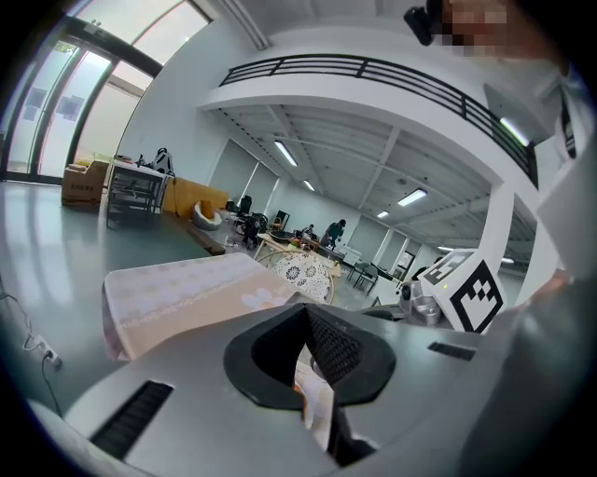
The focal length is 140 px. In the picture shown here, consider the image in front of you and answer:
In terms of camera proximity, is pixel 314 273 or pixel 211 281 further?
pixel 314 273

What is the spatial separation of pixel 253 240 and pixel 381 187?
3.508 m

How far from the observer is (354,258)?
5.031 meters

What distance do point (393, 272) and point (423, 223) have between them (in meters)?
2.189

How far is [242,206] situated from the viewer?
467.8 centimetres

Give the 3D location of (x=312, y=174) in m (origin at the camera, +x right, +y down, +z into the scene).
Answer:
(0.383, -2.074, 4.414)

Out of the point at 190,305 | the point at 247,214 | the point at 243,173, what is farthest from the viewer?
the point at 247,214

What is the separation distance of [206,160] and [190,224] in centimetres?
165.7

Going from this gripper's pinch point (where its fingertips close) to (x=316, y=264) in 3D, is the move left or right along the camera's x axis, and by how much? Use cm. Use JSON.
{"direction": "right", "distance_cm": 10.1}

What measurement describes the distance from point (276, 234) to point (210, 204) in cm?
251.1

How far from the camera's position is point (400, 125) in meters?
1.036

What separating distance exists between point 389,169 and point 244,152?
402.1 cm

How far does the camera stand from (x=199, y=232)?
2493 mm

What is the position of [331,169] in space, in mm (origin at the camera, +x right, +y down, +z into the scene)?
(874, -1918, 3675)

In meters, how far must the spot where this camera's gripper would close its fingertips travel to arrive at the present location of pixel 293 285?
0.564

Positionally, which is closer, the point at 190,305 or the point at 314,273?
the point at 190,305

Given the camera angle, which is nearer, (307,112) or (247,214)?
(307,112)

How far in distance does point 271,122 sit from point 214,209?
106.68 inches

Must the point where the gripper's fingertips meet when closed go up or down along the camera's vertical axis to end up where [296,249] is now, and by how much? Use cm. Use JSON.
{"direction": "down", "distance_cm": 12.2}

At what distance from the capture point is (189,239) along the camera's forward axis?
1.778 metres

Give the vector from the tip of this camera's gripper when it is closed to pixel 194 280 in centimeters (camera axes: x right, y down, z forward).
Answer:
(-33.5, 8.2, 25.5)

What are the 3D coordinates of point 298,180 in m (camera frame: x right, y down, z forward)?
(-0.088, -2.095, 4.946)

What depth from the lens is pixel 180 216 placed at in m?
2.706

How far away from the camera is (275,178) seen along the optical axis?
520.4 centimetres

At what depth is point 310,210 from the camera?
16.392 ft

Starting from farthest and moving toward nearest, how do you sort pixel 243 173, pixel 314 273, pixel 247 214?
pixel 247 214 → pixel 243 173 → pixel 314 273

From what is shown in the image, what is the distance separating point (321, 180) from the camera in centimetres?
474.7
